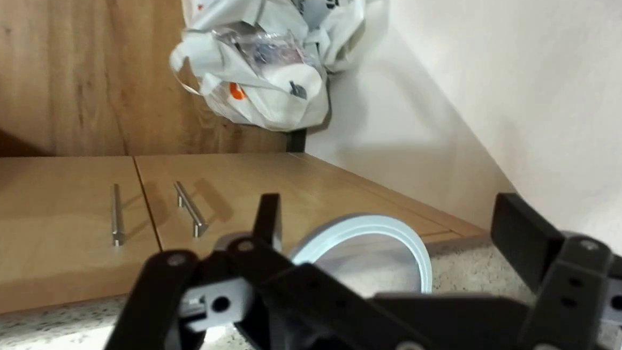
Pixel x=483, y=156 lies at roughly 597 millimeters from the camera.
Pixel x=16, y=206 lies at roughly 569 millimeters from the camera.
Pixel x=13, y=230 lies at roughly 490 millimeters from the camera.
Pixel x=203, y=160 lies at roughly 927 millimeters from the camera.
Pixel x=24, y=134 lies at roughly 937 millimeters from the camera.
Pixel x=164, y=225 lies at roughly 535 millimeters from the camera.
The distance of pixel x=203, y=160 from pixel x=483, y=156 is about 613 millimeters.
